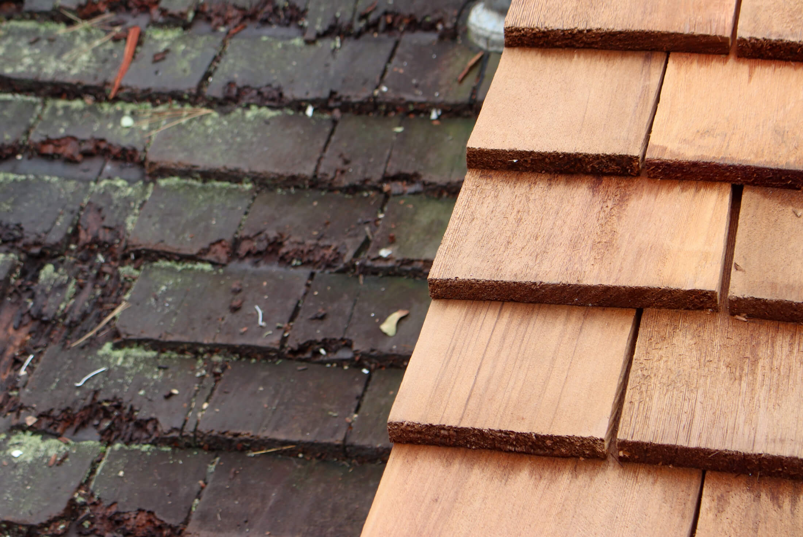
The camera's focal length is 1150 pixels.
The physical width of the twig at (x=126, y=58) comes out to 0.01m.
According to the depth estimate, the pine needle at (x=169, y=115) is 1.26m from the camera.
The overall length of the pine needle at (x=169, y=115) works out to 0.09m.
